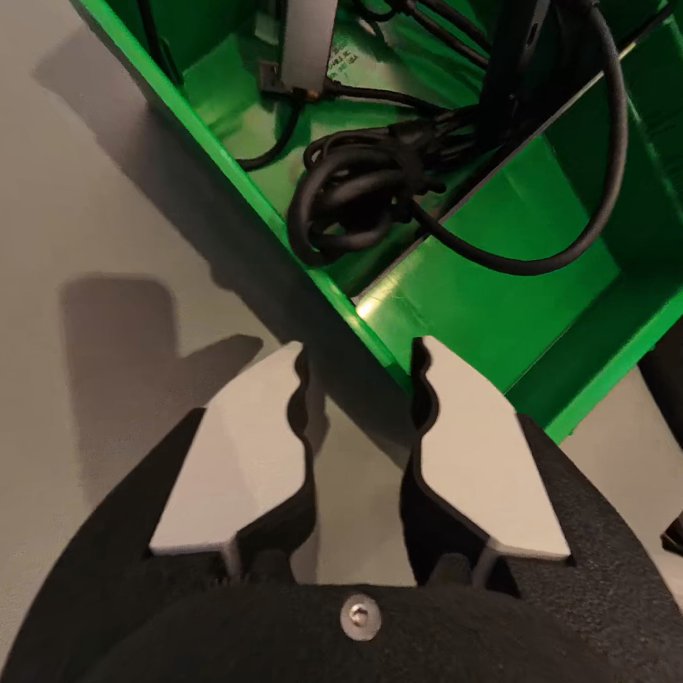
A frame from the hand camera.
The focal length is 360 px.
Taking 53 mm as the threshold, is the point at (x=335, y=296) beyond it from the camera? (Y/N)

Y

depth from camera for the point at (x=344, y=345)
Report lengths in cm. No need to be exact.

The point at (x=344, y=345) has a depth from the camera of 22 cm.

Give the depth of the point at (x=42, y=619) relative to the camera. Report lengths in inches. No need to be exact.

In camera coordinates, the point at (x=42, y=619) has a depth of 2 in.

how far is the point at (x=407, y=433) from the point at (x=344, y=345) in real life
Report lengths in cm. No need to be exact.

The real-world distance between the point at (x=344, y=345) and the point at (x=407, y=433) is approximately 7 cm.

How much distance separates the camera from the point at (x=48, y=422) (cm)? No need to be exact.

Seen from the camera, the point at (x=48, y=422) lies at a depth of 19 cm.

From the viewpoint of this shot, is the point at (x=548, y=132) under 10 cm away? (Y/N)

N

